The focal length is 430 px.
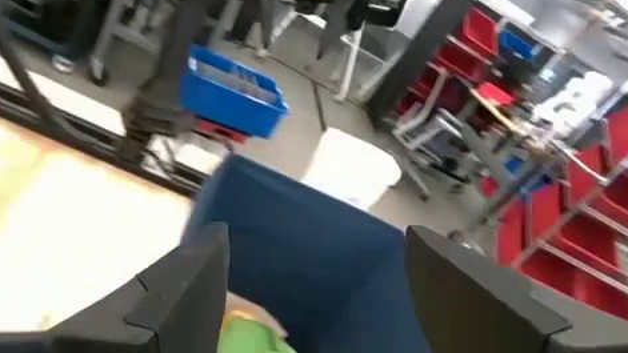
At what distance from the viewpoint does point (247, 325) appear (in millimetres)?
546

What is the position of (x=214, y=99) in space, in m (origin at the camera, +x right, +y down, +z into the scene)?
(-0.516, -0.396, 2.164)

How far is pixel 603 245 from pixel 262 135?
2.378 meters

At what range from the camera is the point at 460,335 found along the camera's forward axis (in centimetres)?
8.2

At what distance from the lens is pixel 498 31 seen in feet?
16.130

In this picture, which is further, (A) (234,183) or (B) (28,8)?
(B) (28,8)

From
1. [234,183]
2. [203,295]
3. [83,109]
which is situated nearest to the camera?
[203,295]

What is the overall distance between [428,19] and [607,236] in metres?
2.589

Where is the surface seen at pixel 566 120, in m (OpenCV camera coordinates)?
(1.713, -0.385, 3.079)

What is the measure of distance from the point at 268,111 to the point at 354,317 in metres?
1.817

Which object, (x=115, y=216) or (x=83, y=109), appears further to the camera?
(x=83, y=109)

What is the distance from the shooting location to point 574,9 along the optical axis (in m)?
4.967

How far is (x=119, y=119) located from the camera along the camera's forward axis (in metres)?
0.866

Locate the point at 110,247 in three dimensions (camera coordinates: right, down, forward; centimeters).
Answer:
(-30.3, 10.5, 61.5)

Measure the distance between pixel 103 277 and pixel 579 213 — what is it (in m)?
2.929

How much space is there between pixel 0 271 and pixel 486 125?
4.271 m

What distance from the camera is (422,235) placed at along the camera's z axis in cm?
10.2

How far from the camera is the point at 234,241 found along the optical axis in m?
0.548

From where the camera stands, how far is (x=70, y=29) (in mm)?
2373

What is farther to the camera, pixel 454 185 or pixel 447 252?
pixel 454 185

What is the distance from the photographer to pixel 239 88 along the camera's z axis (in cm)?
229.6

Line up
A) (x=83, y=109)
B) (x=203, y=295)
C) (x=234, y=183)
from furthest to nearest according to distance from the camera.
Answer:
1. (x=83, y=109)
2. (x=234, y=183)
3. (x=203, y=295)

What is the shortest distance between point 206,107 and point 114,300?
2.211m
